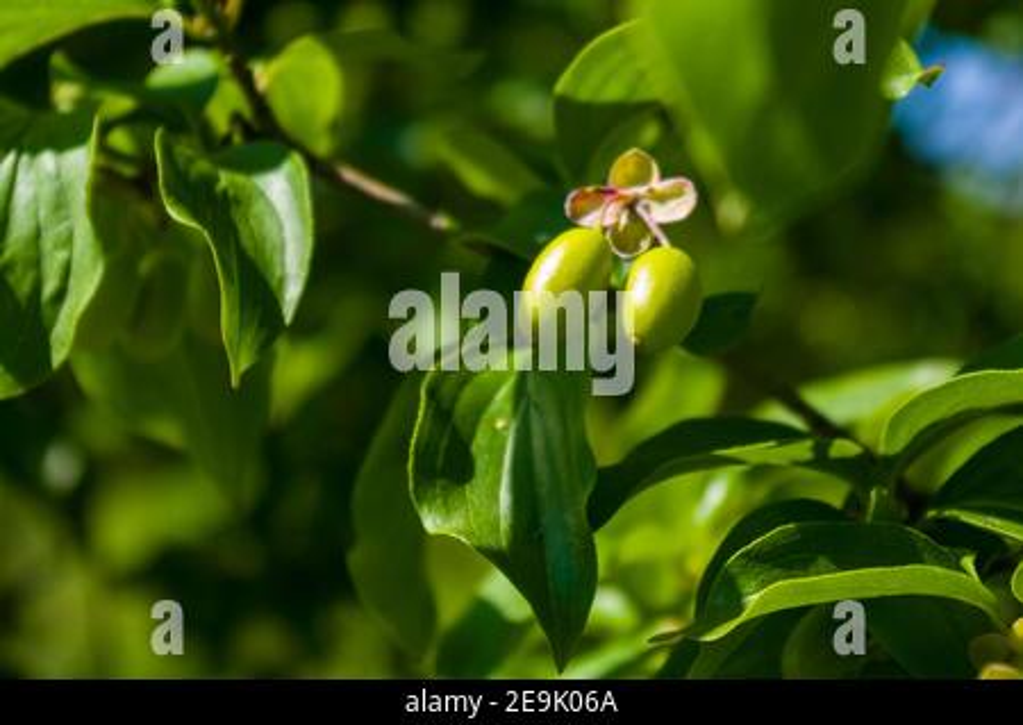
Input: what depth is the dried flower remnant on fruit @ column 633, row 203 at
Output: Looks like 16.0 in.
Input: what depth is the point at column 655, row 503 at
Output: Looks like 20.0 in.
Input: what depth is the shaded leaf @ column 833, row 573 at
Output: Looks like 14.7 in.
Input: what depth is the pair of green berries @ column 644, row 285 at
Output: Looks like 15.0 in.
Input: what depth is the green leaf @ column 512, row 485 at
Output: Looks like 15.5 in.
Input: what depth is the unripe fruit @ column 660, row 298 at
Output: Looks like 14.9 in.
